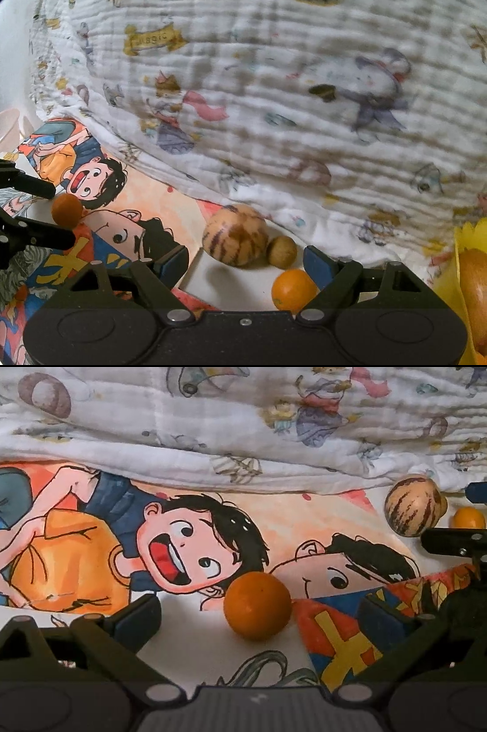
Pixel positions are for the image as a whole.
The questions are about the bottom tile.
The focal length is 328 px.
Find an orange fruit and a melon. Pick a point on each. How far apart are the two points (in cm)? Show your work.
Orange fruit: pixel (257, 605), depth ≈ 14.8 cm
Melon: pixel (411, 506), depth ≈ 23.2 cm
Offset in the image plane ≈ 12.7 cm
Depth offset = 23.2 − 14.8 = 8.4 cm
Distance = √(offset in the image plane² + depth offset²) = √(12.7² + 8.4²) = 15.2 cm
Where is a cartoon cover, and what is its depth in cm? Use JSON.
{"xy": [80, 530], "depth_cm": 16.9}
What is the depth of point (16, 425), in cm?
16.7
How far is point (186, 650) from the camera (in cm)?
14.5
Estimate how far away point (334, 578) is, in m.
0.199
